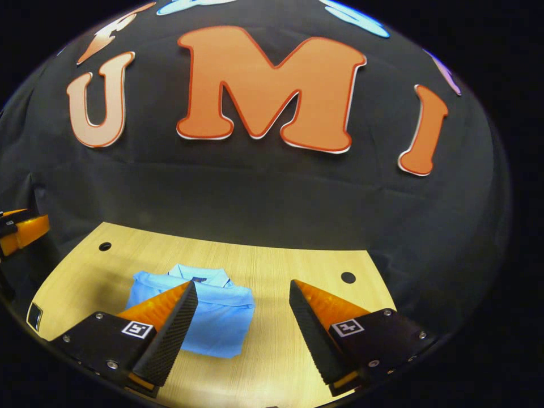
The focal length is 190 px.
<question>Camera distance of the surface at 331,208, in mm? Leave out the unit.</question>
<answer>486</answer>
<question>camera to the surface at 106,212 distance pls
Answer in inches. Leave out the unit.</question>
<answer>18.0</answer>
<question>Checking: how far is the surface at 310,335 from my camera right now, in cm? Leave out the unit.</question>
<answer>8.3</answer>
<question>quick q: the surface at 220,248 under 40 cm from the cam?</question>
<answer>No</answer>
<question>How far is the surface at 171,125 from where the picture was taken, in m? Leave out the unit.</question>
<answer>0.305</answer>
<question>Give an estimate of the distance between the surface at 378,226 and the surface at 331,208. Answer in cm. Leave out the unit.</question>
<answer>22.2</answer>
